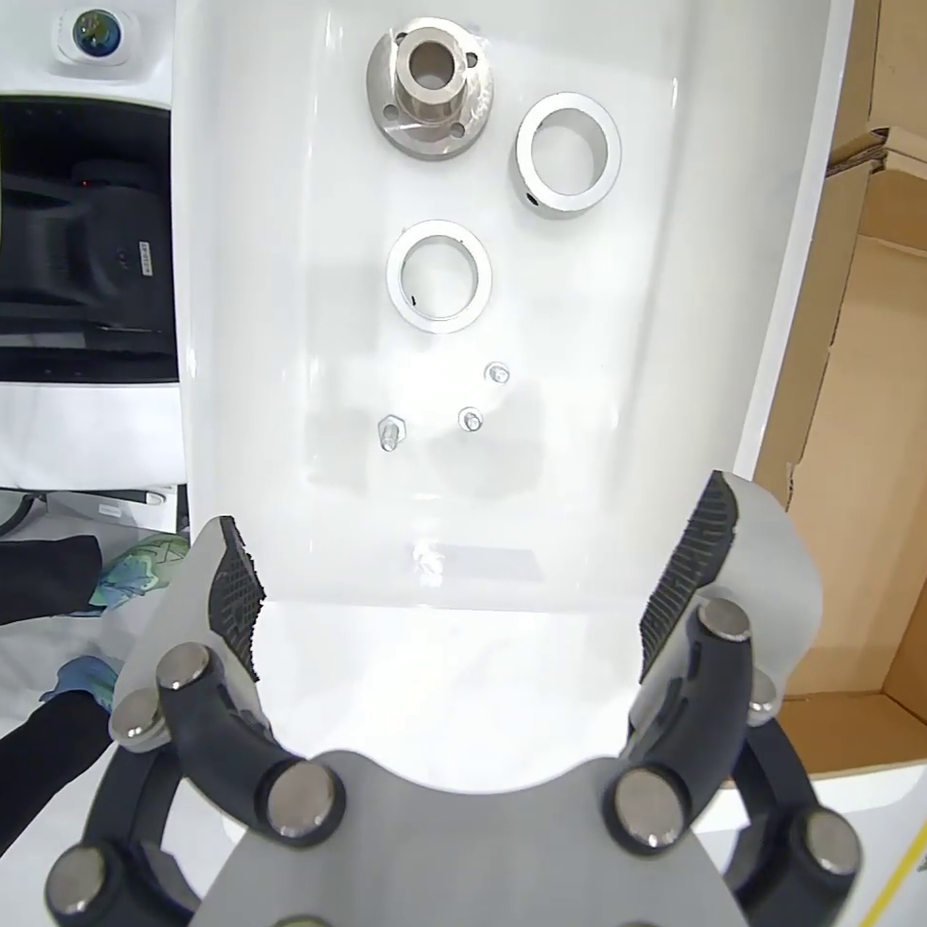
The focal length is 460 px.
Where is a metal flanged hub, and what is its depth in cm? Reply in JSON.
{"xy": [428, 72], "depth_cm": 18.4}
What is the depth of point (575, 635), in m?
0.29
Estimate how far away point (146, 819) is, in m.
0.07
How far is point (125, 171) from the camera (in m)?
0.53
